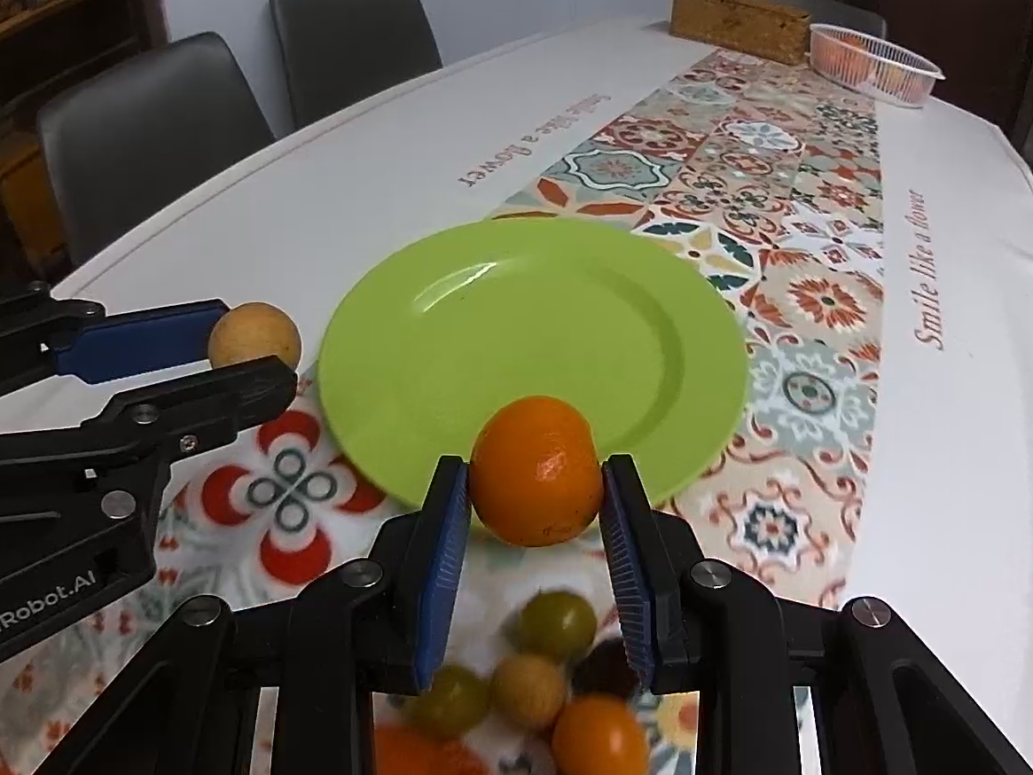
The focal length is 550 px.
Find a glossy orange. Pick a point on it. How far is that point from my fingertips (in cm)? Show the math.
Where the fingertips would meet: pixel (539, 473), depth: about 12.9 cm
Glossy orange: pixel (538, 472), depth: about 10.5 cm
Ahead = object depth - fingertip depth = 10.5 - 12.9 = -2.4 cm
Right of the fingertips: about 0.0 cm
Down from the fingertips: about -0.7 cm
Distance = sqrt(ahead^2 + right^2 + down^2) = sqrt((-2.4)^2 + 0.0^2 + (-0.7)^2) = 2.5 cm
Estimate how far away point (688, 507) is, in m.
0.22
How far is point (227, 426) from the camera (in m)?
0.11
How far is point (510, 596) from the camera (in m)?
0.19
